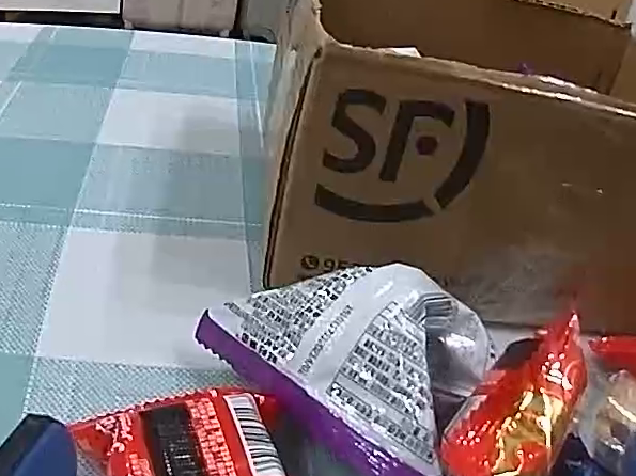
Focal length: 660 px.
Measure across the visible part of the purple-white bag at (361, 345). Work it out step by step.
Actual size ≈ 5.8 cm
Edges: (302, 421), (420, 271)
Size in pixels = √((420 - 302)² + (421 - 271)²) = 191 px
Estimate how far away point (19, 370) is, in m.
0.199
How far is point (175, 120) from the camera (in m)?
0.371
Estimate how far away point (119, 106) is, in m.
0.375
